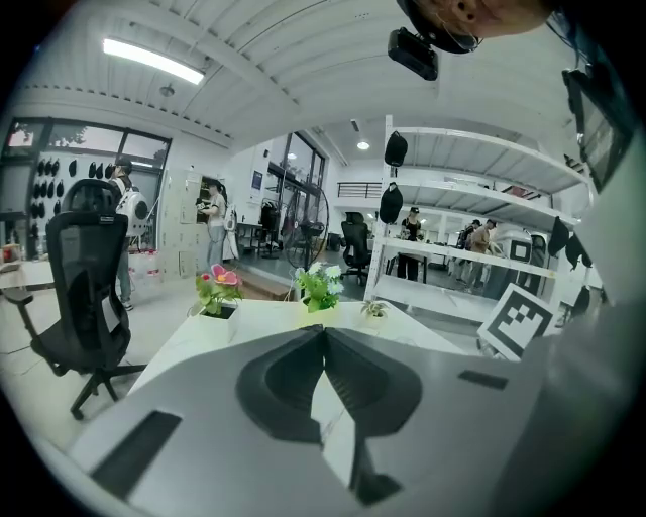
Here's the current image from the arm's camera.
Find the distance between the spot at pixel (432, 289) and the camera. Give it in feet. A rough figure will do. 4 feet
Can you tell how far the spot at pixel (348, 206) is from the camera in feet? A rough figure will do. 24 feet
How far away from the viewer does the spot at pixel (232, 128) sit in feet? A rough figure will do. 7 feet
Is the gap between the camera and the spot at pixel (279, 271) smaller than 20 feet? yes
